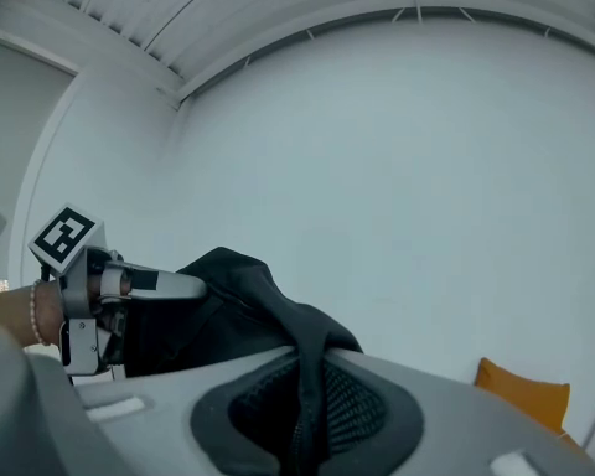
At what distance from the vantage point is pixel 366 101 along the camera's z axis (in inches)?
29.11

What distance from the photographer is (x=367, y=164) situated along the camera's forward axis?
2.247 ft

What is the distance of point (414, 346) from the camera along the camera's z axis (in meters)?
0.489

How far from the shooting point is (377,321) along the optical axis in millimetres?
563

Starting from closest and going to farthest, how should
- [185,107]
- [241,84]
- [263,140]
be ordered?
[263,140] → [241,84] → [185,107]

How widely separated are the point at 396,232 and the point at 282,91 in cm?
106.9

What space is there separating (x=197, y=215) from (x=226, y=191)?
259 mm

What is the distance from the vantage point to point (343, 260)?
0.658 m

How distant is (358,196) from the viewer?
26.72 inches

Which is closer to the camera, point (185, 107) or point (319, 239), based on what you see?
point (319, 239)

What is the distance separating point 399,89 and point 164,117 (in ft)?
6.393

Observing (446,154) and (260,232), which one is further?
(260,232)

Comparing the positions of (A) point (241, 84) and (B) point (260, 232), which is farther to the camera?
(A) point (241, 84)

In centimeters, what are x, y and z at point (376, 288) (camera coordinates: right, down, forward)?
(26.8, 17.0, 58.9)

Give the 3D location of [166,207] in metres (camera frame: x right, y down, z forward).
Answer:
(-1.009, -0.246, 1.301)

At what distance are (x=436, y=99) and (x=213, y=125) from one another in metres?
1.397

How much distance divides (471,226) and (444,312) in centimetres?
30.7

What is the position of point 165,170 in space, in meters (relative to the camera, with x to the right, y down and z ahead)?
(-1.156, -0.602, 1.440)

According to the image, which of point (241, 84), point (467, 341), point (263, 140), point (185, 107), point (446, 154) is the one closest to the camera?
point (467, 341)

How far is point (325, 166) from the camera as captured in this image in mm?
766

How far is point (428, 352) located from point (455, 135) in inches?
31.90

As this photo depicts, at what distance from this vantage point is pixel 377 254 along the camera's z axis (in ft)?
1.999

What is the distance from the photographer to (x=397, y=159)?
0.635 m
